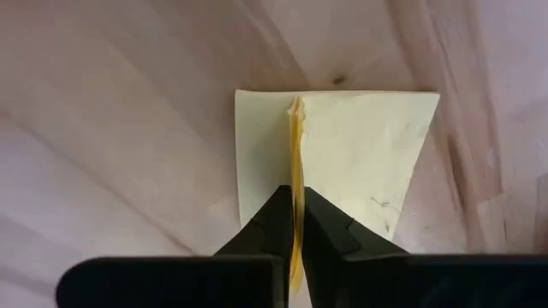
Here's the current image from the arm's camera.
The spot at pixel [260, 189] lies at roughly 4.8 in from the camera.
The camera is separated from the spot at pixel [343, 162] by 4.7 in.
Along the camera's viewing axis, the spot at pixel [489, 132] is 4.7 in out.
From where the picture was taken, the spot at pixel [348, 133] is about 4.4 in away.
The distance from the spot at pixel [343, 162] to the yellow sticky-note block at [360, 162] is 0.3 in.
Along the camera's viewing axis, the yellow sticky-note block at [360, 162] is 4.8 in out.
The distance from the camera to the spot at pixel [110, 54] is 3.3 in.
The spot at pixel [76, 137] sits 3.9 in from the camera.
